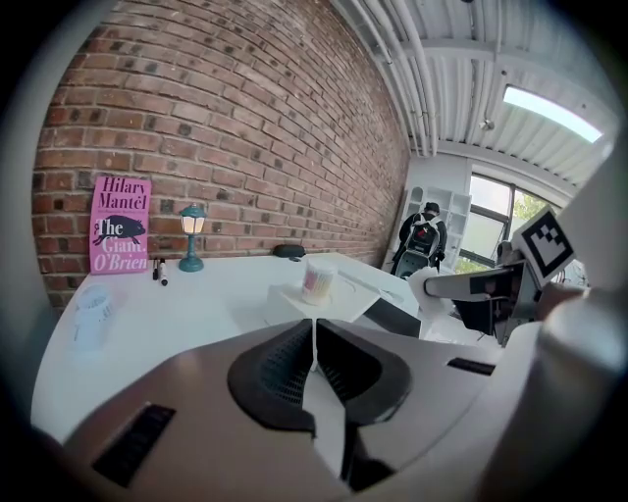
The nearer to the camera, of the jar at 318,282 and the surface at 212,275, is the jar at 318,282.
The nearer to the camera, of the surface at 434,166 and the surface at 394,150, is the surface at 394,150.
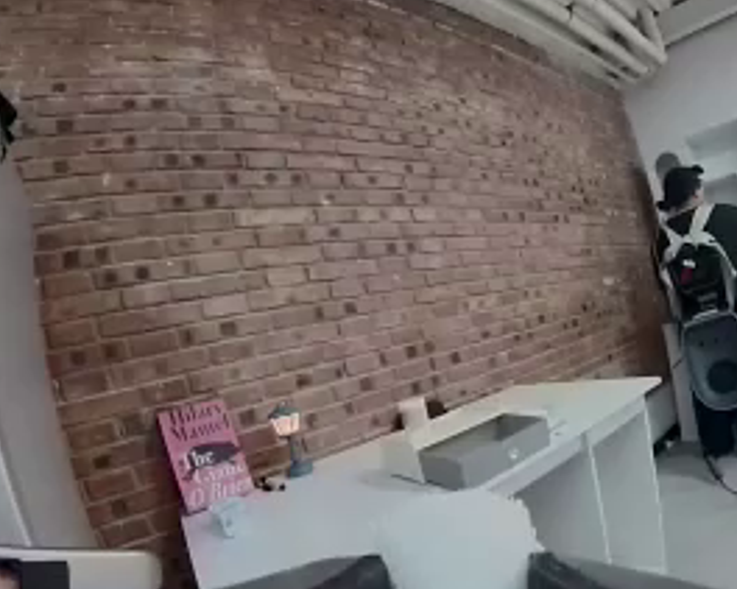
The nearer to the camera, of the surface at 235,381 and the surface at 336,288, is the surface at 235,381.
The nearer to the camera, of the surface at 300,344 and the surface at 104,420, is the surface at 104,420.
